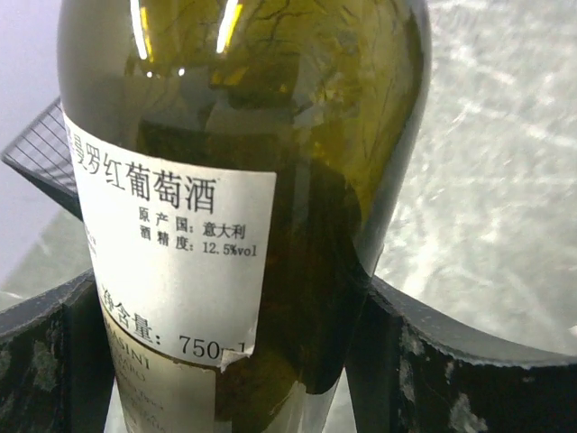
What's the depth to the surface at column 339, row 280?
8.3 centimeters
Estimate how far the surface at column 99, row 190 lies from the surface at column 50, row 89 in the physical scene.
61.2 centimeters
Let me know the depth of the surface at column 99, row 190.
6.3 centimeters
